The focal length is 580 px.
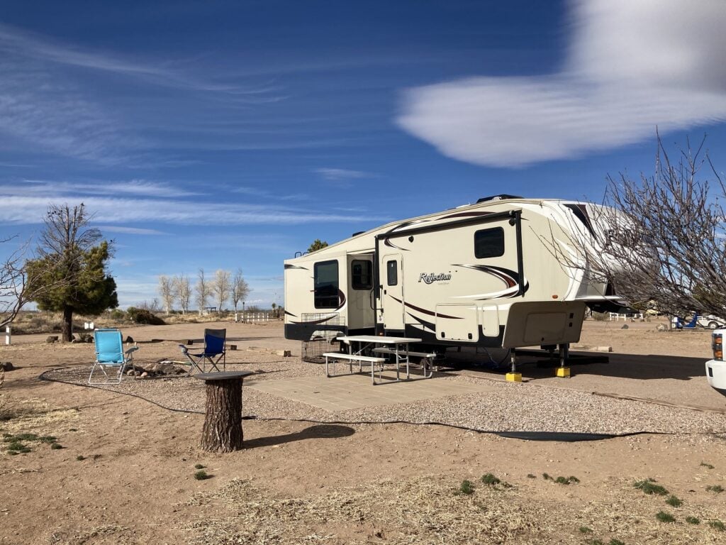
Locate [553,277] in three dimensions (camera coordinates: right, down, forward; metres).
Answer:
(2.96, 0.08, 9.02)

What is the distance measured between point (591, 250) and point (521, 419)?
106 inches

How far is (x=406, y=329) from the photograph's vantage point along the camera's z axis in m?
11.7

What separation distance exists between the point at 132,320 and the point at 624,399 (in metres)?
38.3

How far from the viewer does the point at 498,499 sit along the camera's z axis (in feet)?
13.5

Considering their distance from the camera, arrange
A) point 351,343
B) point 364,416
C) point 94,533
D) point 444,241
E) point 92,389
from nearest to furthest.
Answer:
point 94,533 < point 364,416 < point 92,389 < point 444,241 < point 351,343

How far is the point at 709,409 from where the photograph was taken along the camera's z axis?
706 cm

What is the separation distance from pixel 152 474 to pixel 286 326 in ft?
34.0

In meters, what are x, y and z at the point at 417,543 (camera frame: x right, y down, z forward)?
(0.32, 1.58, 3.39)

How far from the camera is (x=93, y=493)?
170 inches

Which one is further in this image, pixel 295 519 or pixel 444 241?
pixel 444 241

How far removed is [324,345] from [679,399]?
819 cm

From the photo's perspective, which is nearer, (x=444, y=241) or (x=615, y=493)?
(x=615, y=493)

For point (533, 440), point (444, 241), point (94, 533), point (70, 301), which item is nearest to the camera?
point (94, 533)

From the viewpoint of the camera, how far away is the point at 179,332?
94.7 feet

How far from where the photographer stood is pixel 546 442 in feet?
18.8

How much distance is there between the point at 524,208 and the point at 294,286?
722cm

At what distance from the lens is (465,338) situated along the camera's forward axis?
408 inches

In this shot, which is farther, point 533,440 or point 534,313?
point 534,313

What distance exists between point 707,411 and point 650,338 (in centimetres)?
1323

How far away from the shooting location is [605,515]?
3799 mm

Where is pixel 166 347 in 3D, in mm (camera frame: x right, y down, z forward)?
(-6208, 2369, 18391)

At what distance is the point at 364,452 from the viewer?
542 centimetres
